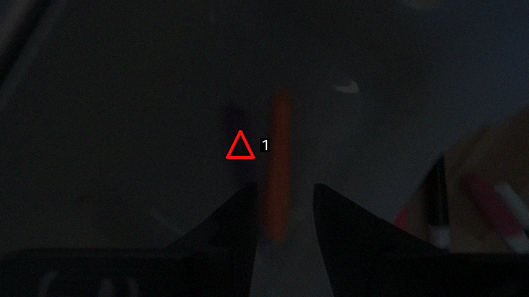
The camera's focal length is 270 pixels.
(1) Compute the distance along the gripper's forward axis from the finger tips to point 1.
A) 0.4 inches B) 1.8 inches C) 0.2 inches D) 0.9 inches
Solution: B
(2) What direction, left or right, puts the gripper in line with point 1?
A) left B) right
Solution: A
